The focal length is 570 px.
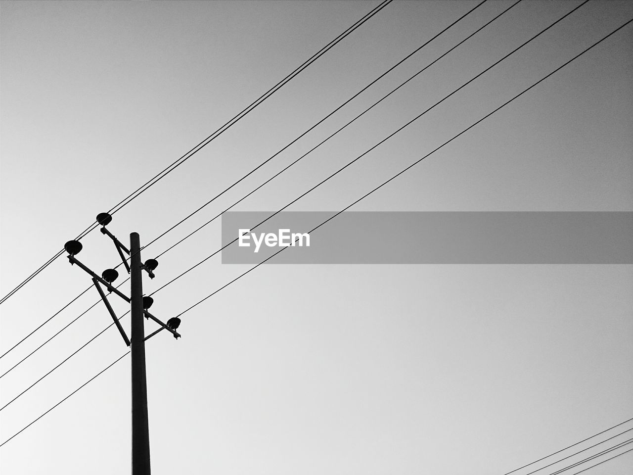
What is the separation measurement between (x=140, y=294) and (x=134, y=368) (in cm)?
126

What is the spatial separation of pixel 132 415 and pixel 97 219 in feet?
11.6

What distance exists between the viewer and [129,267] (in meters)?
9.29

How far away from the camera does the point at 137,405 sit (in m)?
7.26

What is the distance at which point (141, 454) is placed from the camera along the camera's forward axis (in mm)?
6820

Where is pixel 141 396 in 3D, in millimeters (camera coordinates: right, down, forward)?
(-2245, 2030, 7352)

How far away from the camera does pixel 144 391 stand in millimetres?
7461

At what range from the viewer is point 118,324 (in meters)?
8.38

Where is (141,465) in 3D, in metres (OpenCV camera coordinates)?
(-2.06, 2.67, 6.73)

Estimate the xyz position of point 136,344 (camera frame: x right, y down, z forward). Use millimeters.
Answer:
(-2451, 1456, 7805)

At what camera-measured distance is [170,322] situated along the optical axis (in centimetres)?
929

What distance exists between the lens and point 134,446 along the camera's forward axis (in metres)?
6.91

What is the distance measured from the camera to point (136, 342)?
7.83 meters

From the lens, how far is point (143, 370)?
7.60 metres
